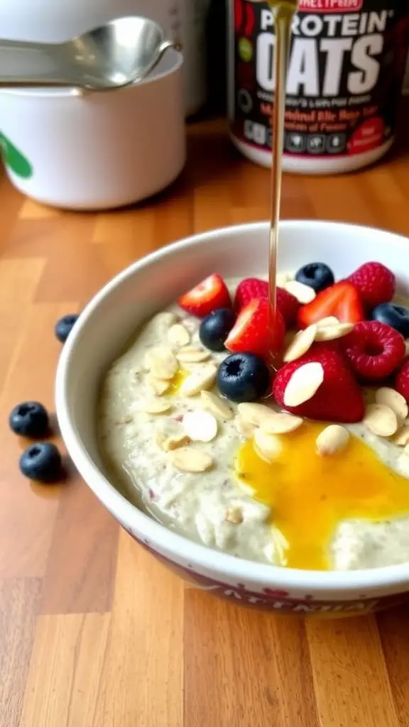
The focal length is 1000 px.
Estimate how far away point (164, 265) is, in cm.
34.3
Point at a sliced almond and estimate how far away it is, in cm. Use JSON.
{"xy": [303, 384], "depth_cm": 29.4}
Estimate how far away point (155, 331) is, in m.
0.34
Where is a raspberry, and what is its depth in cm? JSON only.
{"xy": [373, 350], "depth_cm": 31.4}
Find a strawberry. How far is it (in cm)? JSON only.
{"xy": [329, 391], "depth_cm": 29.3}
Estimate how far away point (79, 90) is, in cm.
40.5
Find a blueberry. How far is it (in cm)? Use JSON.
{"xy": [243, 377], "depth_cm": 30.1}
